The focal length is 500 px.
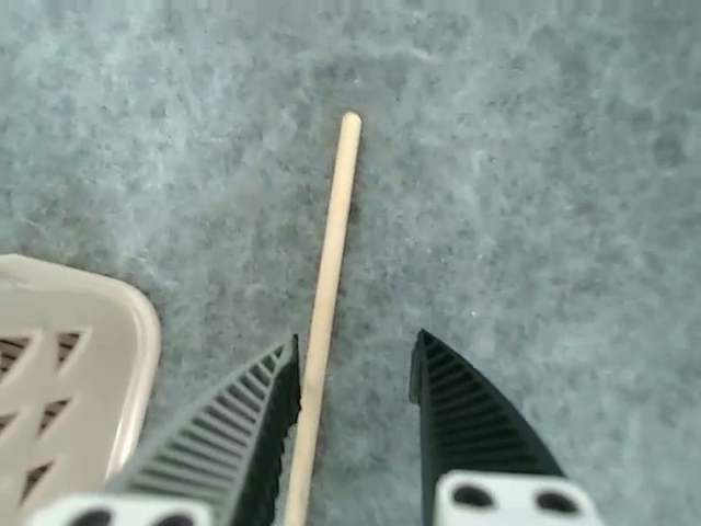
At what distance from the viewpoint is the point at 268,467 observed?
100mm

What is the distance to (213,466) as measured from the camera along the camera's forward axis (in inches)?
3.31

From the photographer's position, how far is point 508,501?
0.071 metres

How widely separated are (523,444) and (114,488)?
0.067 metres

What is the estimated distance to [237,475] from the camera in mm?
83

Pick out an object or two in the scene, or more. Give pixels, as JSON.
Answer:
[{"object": "loose chopstick", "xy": [329, 263]}]

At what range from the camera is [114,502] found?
0.073 metres

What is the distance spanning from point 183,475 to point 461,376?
0.193 ft

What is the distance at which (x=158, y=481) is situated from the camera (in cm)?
8.0

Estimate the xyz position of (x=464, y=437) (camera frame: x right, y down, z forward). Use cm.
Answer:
(2.2, 3.2, 9.0)

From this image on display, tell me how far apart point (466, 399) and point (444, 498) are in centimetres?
3.1

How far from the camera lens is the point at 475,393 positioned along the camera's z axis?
102 mm

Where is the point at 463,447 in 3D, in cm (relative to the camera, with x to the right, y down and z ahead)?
(2.2, 3.3, 8.7)

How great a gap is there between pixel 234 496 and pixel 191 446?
1.4 centimetres

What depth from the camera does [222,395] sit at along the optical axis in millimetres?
101
